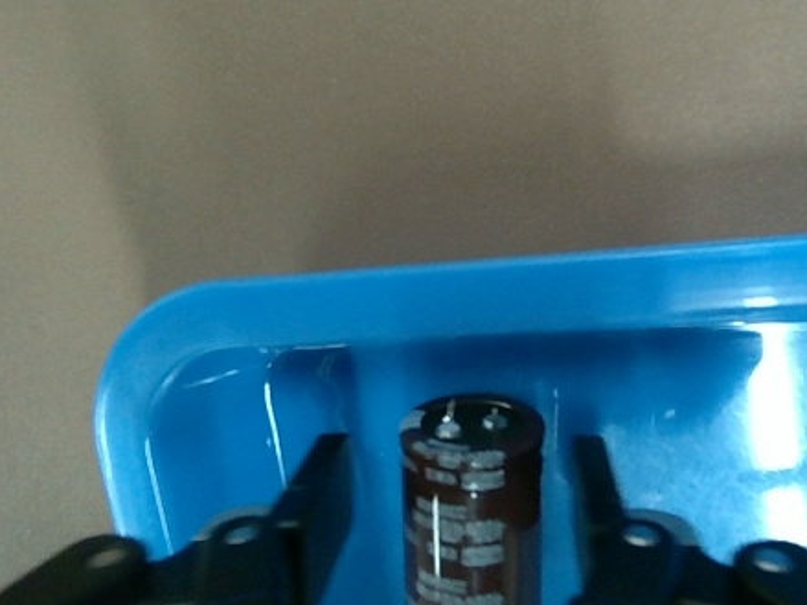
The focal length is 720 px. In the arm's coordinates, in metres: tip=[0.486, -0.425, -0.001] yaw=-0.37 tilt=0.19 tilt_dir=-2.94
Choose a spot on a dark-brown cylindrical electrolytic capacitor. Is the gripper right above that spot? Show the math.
Dark-brown cylindrical electrolytic capacitor: at (471, 445)
Spot straight below the gripper: (459, 497)
Error right in the picture ≈ 0.009 m
Error up in the picture ≈ 0.028 m
Picture right, in the arm's axes = (cos(yaw), sin(yaw)) = (cos(-0.37), sin(-0.37)) = (0.932, -0.362)
Picture up, in the arm's axes = (-sin(yaw), cos(yaw)) = (0.362, 0.932)
Move = error right × picture right + error up × picture up = 0.009 × (0.932, -0.362) + 0.028 × (0.362, 0.932) = (0.019, 0.023) m
New position = tip + move = (0.486, -0.425) + (0.019, 0.023) = (0.505, -0.402) m
Distance to move = √(0.019² + 0.023²) = 0.030 m
Lined up (within 0.02 m)? 0.030 ≥ 0.02, so no
